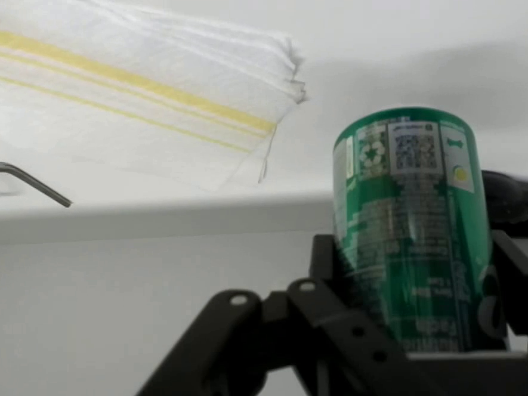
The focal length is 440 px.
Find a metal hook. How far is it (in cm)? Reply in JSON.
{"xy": [9, 170], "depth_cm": 32.3}
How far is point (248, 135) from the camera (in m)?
0.280
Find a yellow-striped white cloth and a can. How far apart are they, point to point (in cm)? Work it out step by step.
Yellow-striped white cloth: pixel (133, 101), depth ≈ 24.9 cm
Can: pixel (414, 179), depth ≈ 14.3 cm
Offset in the image plane ≈ 14.9 cm
Depth offset = 24.9 - 14.3 = 10.6 cm
Total distance = √(offset in the image plane² + depth offset²) = √(14.9² + 10.6²) = 18.3 cm
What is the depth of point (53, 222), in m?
0.437
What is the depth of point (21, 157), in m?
0.313
